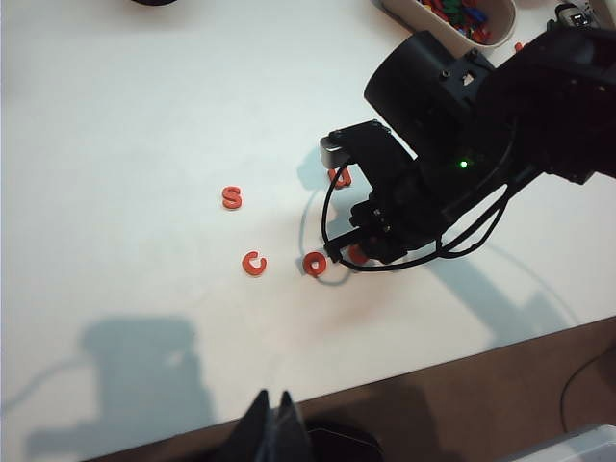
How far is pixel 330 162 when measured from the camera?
15.48 inches

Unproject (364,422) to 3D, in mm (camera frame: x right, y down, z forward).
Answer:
(122, 482, 1115)

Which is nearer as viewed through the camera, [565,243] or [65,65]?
[65,65]

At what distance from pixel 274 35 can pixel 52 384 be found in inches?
17.31

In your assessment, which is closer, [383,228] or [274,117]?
[383,228]

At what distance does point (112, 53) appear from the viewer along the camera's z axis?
48.1 cm

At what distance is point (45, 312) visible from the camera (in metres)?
0.391

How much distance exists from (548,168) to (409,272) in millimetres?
259

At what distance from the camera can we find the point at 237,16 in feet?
1.742

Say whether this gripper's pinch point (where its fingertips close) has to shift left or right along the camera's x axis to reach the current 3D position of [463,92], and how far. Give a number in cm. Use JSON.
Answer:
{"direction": "right", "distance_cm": 9.9}

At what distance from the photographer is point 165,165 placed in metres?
0.456

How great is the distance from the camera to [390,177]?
1.184 ft

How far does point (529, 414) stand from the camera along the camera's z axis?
1217mm

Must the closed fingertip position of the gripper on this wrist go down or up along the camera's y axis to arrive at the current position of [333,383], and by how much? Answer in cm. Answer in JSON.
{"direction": "down", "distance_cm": 10.9}

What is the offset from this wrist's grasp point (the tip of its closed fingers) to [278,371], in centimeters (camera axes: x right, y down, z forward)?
(-2.7, 9.5, 32.3)

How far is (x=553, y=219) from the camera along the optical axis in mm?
539

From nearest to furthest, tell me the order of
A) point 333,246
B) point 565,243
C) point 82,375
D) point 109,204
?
point 333,246 → point 82,375 → point 109,204 → point 565,243

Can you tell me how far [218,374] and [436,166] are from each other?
10.62 inches

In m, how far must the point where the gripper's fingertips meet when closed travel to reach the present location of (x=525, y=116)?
0.204

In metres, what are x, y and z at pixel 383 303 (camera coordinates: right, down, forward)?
(0.071, 0.075, 0.460)

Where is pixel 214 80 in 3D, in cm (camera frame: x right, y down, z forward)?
(-11.6, -17.3, 49.8)

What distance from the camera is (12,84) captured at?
447mm

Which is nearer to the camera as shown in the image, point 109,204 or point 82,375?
point 82,375

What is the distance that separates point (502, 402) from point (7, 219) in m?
1.232

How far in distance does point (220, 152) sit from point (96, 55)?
17.1cm

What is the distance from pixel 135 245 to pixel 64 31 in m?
0.258

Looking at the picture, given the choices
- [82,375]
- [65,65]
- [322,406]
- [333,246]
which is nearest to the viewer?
[333,246]
